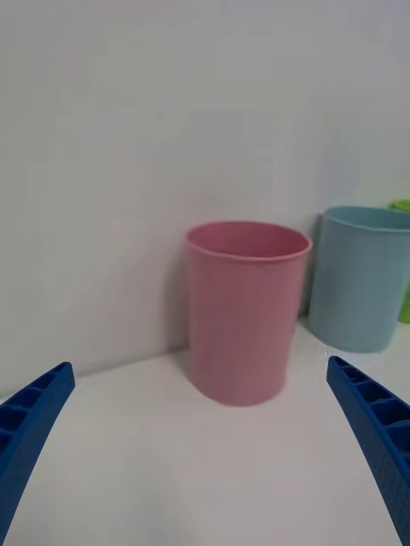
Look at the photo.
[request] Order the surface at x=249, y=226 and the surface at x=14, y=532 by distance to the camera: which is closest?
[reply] The surface at x=14, y=532
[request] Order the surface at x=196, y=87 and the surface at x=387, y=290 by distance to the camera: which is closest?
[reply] The surface at x=196, y=87
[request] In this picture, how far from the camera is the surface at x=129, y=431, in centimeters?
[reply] Approx. 42.5cm
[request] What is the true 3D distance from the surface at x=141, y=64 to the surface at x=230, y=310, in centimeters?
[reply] Approx. 31.3cm
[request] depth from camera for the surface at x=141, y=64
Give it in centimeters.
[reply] Approx. 39.6cm
